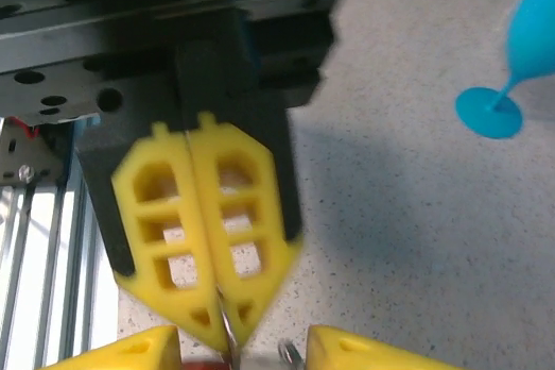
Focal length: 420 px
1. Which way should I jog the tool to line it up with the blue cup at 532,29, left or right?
right
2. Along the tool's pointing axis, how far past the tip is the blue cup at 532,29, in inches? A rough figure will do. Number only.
12
